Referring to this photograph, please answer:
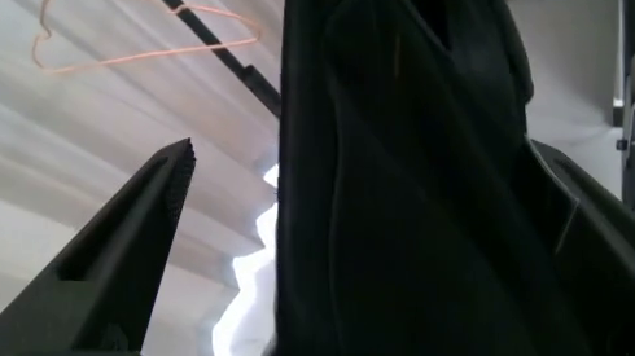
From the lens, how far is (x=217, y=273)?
135.7cm

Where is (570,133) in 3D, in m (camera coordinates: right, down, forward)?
(0.680, -0.118, 1.114)

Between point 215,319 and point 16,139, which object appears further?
point 215,319

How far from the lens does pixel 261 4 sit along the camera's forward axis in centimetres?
141.1

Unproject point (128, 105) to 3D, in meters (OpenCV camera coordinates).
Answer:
(-0.488, -0.188, 1.082)

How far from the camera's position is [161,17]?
1.12 m

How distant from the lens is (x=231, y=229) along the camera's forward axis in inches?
53.49

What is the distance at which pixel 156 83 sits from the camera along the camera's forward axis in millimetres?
1137

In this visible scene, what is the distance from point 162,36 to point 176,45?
49 mm

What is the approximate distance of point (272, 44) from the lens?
4.801 ft

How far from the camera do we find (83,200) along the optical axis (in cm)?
101.2

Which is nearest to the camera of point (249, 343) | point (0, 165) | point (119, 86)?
point (0, 165)

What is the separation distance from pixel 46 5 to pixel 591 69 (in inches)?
54.50

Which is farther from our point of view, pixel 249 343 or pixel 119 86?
pixel 249 343

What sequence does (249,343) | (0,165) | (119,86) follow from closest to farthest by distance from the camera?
1. (0,165)
2. (119,86)
3. (249,343)

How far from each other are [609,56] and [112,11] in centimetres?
133.8

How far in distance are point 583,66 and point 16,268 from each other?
1534 millimetres

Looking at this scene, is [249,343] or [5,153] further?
[249,343]

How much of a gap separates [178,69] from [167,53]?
0.06m

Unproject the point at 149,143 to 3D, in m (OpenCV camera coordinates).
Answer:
(-0.456, -0.096, 1.142)

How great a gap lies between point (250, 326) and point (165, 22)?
93.7 cm

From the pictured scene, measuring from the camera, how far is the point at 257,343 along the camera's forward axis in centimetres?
129.0

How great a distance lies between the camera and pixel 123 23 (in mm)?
1041
